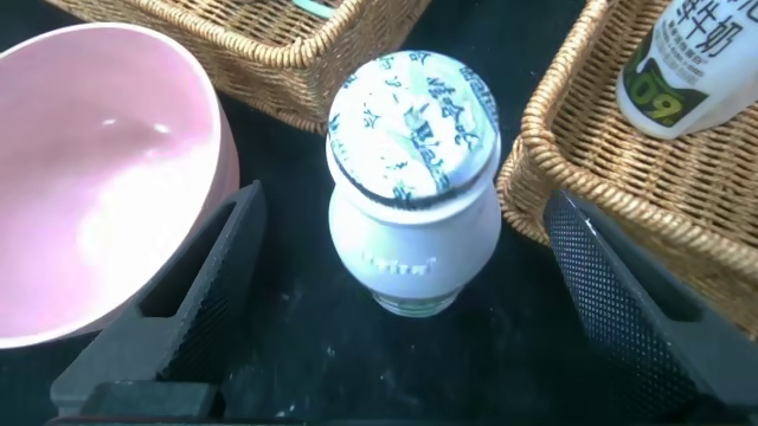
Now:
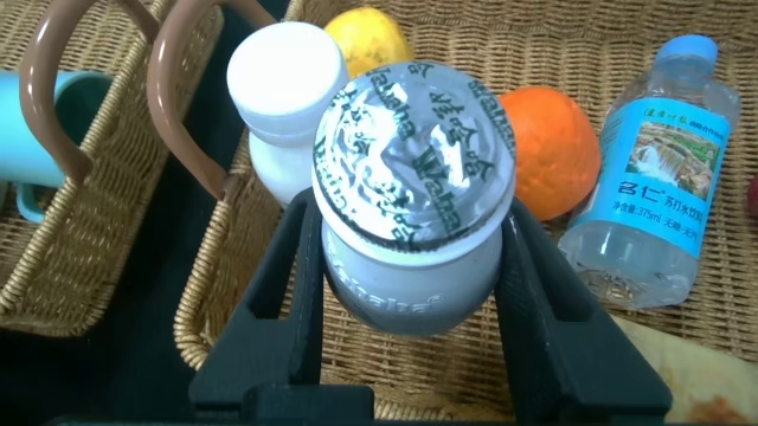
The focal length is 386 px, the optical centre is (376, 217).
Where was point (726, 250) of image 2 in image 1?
out of view
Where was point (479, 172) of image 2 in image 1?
moved
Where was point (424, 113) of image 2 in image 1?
moved
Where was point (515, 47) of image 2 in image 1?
out of view
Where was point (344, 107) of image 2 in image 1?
moved
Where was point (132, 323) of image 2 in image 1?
hidden
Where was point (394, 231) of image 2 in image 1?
moved
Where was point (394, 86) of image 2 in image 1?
moved
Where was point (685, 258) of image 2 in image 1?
out of view
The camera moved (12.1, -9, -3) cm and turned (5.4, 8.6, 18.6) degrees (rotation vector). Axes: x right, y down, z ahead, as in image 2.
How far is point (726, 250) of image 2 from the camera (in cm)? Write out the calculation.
Same point in image 1: out of view, so can't triangulate
Depth ≈ 23.9 cm
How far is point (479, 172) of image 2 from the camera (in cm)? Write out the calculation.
Same point in image 1: it moved, so can't triangulate
Depth ≈ 6.8 cm
